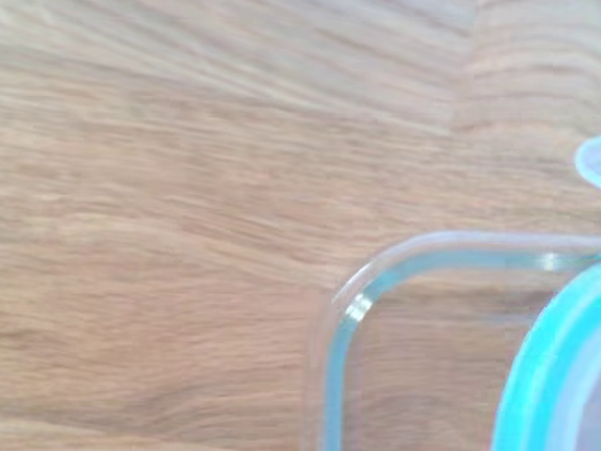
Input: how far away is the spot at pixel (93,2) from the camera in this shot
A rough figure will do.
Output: 0.25 m
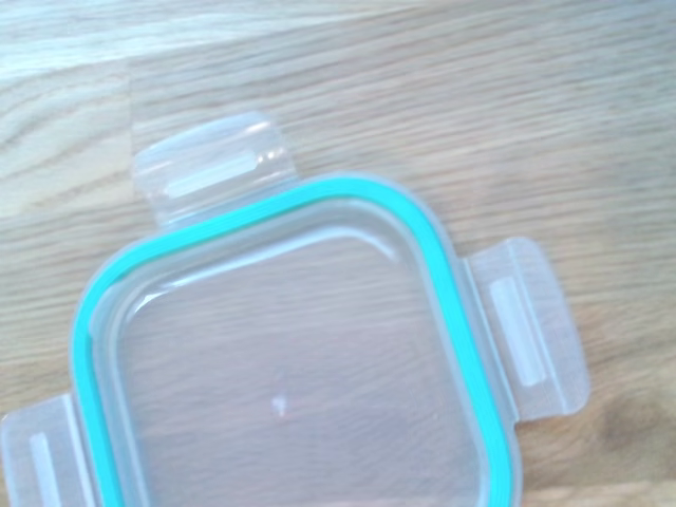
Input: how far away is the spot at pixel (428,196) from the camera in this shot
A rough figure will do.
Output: 0.20 m
